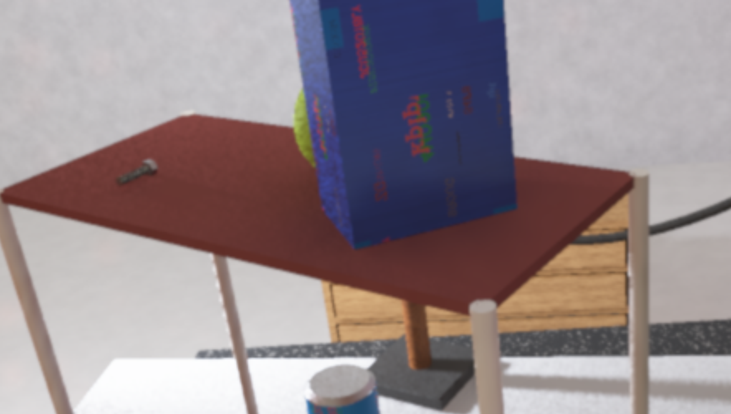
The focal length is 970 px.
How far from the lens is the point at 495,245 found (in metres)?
0.493

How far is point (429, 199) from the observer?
513mm

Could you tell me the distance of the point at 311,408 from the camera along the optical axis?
0.692m

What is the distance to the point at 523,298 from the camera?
1.931 metres

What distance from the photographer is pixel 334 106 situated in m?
0.480

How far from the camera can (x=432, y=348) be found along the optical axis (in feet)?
3.174

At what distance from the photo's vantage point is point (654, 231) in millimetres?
742

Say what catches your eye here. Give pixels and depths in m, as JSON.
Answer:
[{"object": "box", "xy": [402, 47], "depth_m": 0.480}]

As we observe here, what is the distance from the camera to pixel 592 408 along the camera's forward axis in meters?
0.862
